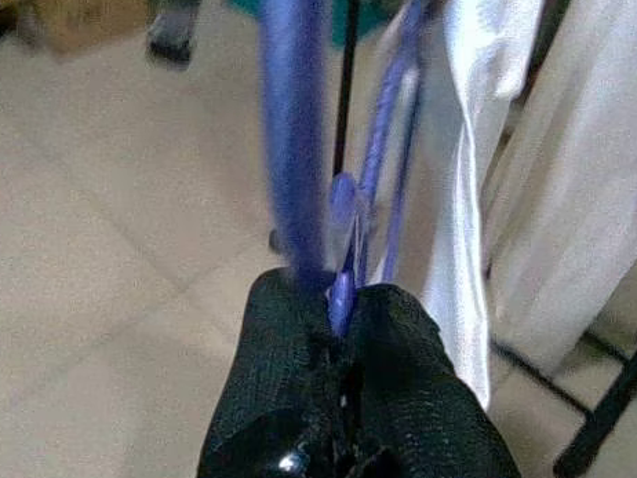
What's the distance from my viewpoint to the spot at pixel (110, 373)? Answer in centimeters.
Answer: 90.9cm
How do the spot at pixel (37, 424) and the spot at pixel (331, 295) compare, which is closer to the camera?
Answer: the spot at pixel (331, 295)
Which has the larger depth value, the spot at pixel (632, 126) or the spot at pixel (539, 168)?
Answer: the spot at pixel (539, 168)
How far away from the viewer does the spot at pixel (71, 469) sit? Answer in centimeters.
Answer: 81.4cm
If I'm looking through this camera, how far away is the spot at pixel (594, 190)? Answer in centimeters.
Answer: 73.3cm
